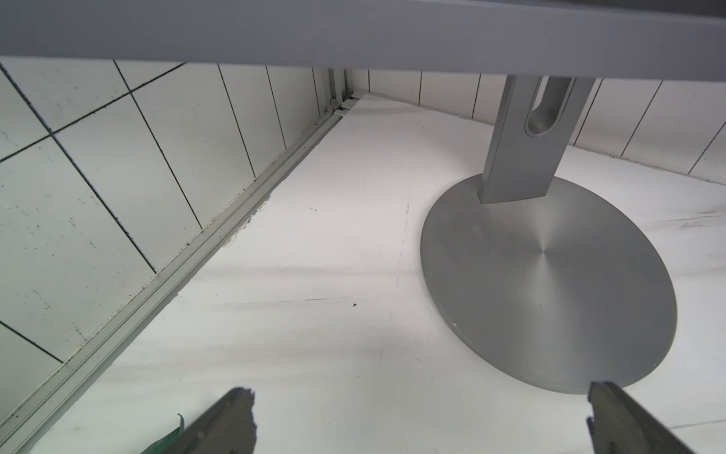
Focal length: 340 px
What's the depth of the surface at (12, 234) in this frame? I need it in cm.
24.3 centimeters
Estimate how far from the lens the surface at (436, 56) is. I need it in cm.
7.7 centimeters
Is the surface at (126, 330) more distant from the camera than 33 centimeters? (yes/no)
no
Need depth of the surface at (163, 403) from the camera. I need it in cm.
22.0 centimeters
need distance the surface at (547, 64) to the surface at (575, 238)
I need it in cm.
23.7 centimeters
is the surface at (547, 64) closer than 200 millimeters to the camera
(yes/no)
yes
